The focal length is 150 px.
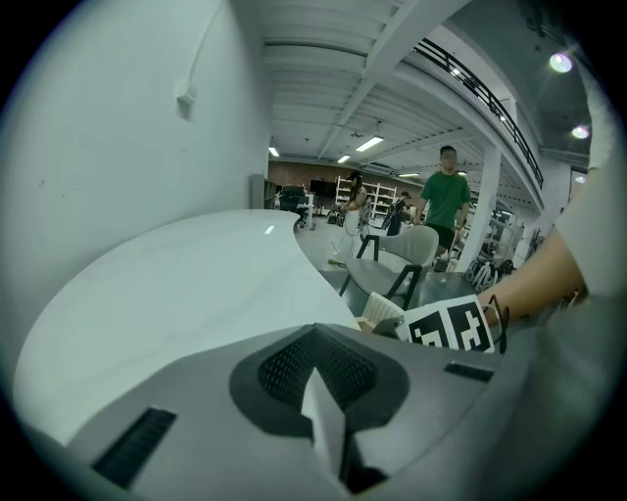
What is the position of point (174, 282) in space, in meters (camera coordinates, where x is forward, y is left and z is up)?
(0.187, 0.223, -0.052)

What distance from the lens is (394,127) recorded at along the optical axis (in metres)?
2.45

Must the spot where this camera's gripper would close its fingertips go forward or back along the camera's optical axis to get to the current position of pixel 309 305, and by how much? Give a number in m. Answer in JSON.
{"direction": "forward", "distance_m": 0.085}

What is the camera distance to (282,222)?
2.096 feet

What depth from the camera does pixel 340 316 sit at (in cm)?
18.1

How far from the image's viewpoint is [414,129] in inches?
89.87

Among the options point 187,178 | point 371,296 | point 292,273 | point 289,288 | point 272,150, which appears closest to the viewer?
point 289,288

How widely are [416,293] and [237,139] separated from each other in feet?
8.62

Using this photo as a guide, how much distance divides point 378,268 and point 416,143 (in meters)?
3.94

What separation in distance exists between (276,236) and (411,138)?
4.37 m

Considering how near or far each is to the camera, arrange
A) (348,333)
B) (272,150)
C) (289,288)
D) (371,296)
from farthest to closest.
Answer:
(272,150) → (371,296) → (289,288) → (348,333)

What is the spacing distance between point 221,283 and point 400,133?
431.5 cm

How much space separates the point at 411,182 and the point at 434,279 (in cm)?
409.6

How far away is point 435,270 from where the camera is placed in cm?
272.6

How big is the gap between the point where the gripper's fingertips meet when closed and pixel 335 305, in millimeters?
97

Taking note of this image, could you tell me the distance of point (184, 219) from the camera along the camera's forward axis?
54.8cm

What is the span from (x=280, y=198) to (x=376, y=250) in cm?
319.2

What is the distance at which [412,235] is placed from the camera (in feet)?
3.18

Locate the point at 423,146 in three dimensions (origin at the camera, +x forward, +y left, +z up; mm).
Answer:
(2605, -2680, 2518)

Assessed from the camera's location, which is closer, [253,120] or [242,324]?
[242,324]

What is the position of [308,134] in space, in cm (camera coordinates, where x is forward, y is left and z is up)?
(349.8, 10.8, 324.6)

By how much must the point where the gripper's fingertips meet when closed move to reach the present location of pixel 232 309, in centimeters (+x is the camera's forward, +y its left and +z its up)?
(5.7, 10.8, -2.1)

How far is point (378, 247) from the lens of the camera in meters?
1.15

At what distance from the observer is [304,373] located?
83 mm

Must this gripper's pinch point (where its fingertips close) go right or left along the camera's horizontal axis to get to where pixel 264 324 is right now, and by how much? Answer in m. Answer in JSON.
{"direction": "left", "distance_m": 0.063}

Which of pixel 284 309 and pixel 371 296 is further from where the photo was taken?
pixel 371 296
